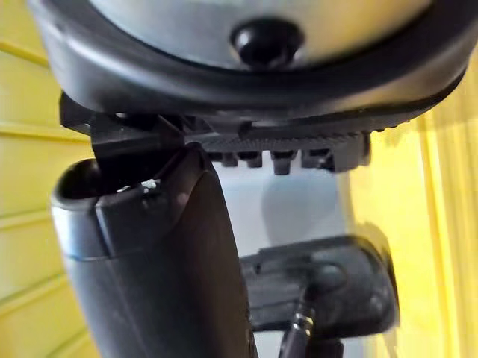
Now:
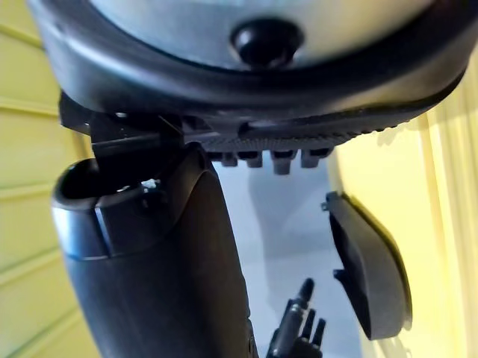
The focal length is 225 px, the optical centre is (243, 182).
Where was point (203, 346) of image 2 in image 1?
on the gripper
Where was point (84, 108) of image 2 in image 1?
on the gripper
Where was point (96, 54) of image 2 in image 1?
on the gripper
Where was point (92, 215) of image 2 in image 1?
on the gripper
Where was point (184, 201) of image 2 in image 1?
on the gripper
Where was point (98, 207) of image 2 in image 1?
on the gripper
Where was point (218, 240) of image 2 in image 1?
on the gripper
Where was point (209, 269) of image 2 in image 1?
on the gripper
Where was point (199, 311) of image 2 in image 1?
on the gripper
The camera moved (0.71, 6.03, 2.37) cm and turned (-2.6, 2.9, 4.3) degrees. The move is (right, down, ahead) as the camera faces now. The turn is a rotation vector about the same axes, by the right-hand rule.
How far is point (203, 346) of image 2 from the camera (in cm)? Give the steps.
Match in image 1: it moves with the camera, so can't triangulate
Estimated depth ≈ 6.5 cm
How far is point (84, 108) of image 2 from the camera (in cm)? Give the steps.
Match in image 1: it moves with the camera, so can't triangulate
Estimated depth ≈ 6.7 cm
